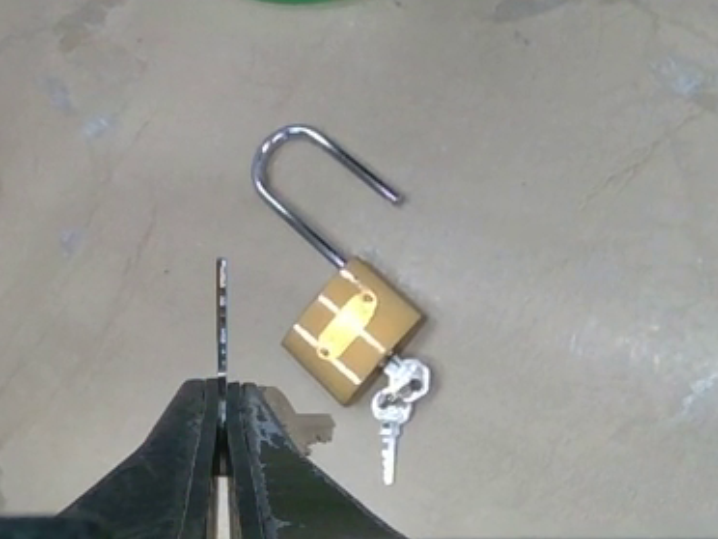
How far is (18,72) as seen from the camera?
51.0cm

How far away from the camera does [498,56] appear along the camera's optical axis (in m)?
0.409

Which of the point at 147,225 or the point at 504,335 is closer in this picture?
the point at 504,335

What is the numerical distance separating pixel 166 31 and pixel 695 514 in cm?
35.9

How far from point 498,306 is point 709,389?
0.090 metres

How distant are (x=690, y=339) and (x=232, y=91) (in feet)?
0.838

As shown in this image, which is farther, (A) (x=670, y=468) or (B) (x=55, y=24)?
(B) (x=55, y=24)

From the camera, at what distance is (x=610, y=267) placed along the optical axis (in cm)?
38.0

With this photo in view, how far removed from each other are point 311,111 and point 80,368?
0.639 feet

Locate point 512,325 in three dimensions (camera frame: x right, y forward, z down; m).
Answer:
(0.067, 0.390, 0.025)

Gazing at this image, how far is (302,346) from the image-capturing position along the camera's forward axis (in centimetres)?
40.7

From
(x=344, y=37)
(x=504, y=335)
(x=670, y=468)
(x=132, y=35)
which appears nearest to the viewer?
(x=670, y=468)

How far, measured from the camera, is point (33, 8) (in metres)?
0.513

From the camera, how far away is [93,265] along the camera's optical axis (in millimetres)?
470

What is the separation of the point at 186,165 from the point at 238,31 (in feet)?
0.260

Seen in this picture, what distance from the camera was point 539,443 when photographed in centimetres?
37.9

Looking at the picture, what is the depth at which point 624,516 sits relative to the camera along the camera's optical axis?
0.365m

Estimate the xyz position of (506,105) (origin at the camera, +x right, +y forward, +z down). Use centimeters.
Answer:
(6.7, 40.4, -7.7)

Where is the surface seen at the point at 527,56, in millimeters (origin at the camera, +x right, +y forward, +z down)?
(77, 404, -99)

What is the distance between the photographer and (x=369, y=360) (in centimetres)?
39.4

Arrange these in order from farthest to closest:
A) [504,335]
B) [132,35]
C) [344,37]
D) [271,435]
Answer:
[132,35]
[344,37]
[504,335]
[271,435]

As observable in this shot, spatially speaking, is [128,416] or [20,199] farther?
[20,199]

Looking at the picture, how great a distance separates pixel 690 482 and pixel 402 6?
25.4cm
